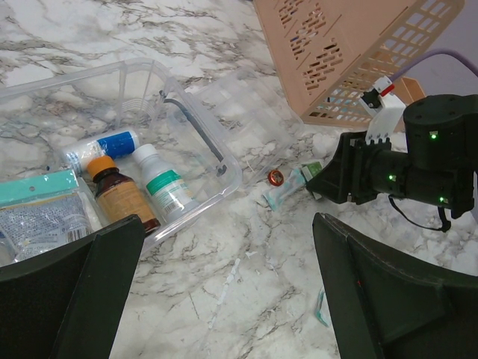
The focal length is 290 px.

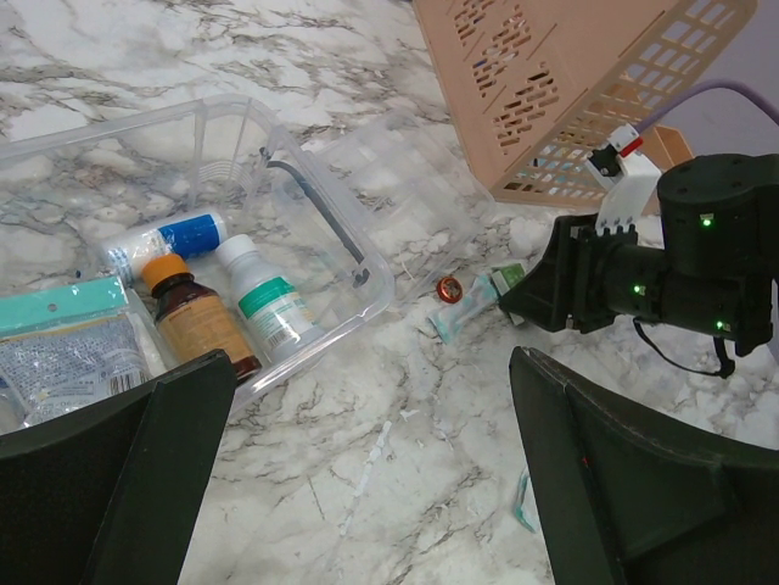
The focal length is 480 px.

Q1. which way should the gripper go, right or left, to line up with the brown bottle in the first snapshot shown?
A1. Left.

